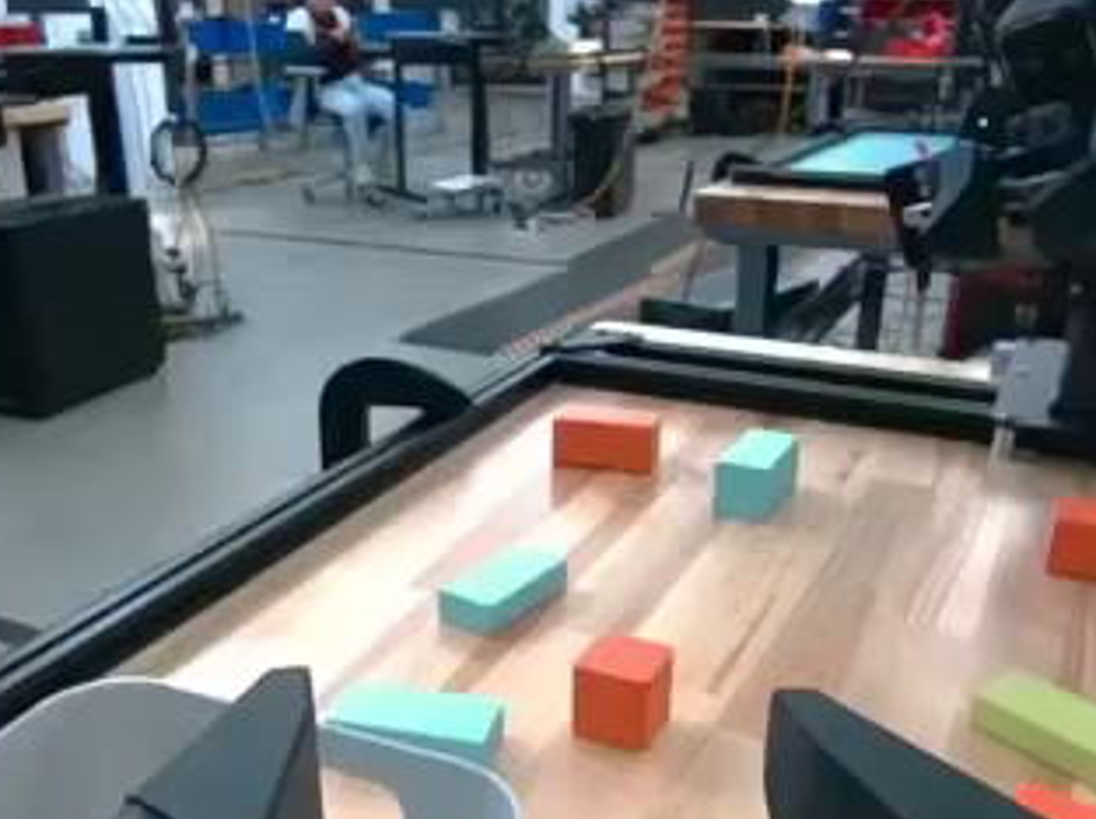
**With y measured upward from the image's bottom edge, which of the teal block at (x=516, y=579) or the lime green block at (x=1045, y=719) comes first when sorting by y descending?**
the teal block

**If a box is put right beside the red block at (x=625, y=673) on its left-hand side in the picture, is it horizontally closer to the lime green block at (x=1045, y=719) than the red block at (x=625, y=673) is?**
no

**Scanning the image column by column from right to left, which do you reach first, the lime green block at (x=1045, y=719) or the red block at (x=625, y=673)?**
the lime green block

